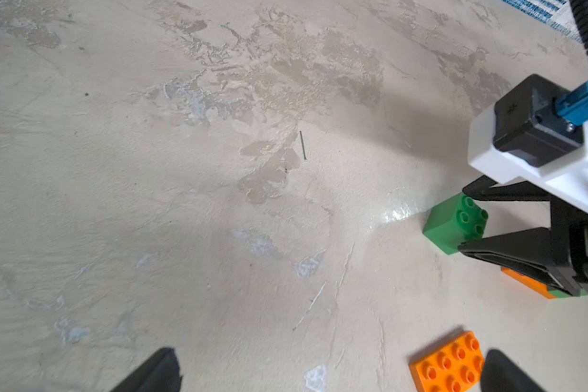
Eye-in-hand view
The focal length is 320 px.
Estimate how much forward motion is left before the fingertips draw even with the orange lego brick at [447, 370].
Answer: Along the gripper's pointing direction, the orange lego brick at [447, 370] lies ahead of the fingertips by 9.1 cm.
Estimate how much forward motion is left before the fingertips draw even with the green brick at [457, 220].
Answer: Along the gripper's pointing direction, the green brick at [457, 220] lies ahead of the fingertips by 15.8 cm.
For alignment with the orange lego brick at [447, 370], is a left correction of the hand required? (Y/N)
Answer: N
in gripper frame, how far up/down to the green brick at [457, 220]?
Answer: The gripper's vertical error to the green brick at [457, 220], expressed in its own frame, is 5.4 cm down.
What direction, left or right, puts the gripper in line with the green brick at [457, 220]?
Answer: In the photo, the green brick at [457, 220] is found to the right of the gripper.
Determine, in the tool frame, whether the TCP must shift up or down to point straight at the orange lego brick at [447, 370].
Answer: To aim directly at the orange lego brick at [447, 370], the end effector must shift, in its own frame, down.
